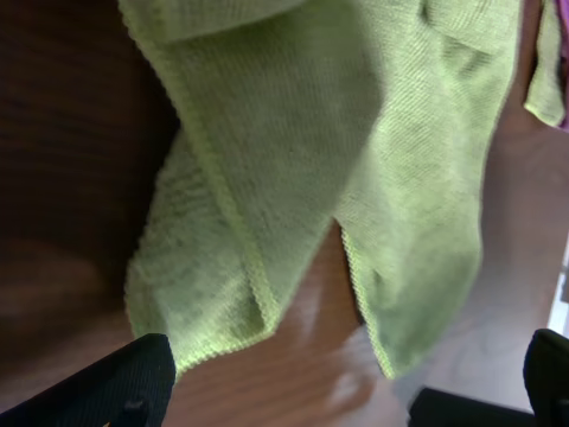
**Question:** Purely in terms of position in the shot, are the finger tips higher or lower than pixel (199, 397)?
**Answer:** The finger tips are higher in the shot.

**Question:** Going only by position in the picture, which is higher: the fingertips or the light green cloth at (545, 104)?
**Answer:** In the picture, the light green cloth at (545, 104) appears higher than the fingertips.

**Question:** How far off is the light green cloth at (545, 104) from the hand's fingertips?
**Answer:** That's about 38.2 cm.

